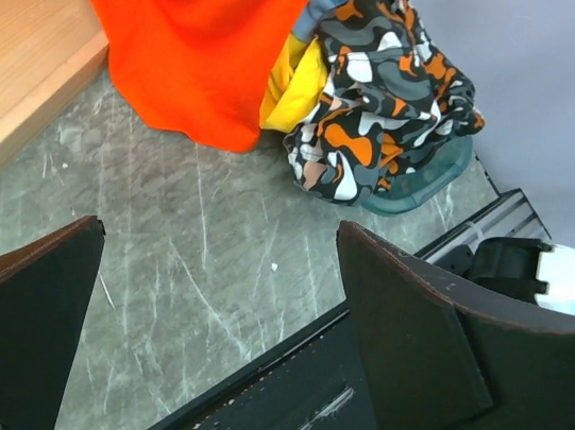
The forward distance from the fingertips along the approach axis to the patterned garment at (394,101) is 210 millimetres.
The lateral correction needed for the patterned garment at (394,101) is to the right.
